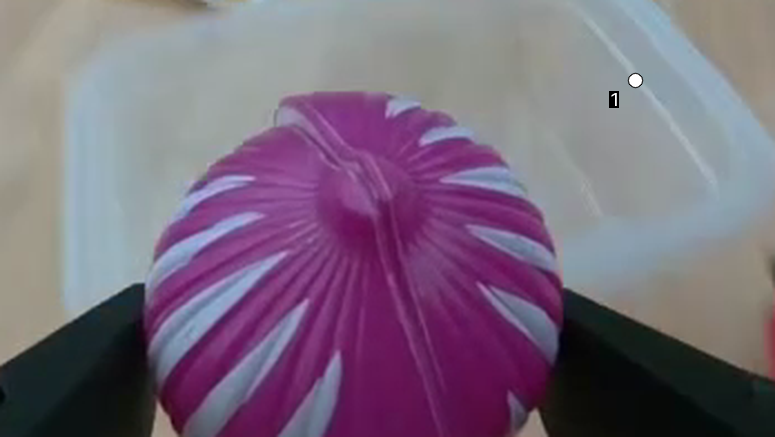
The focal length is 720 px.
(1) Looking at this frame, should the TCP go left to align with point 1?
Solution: no
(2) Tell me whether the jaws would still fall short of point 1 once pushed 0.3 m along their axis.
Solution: no
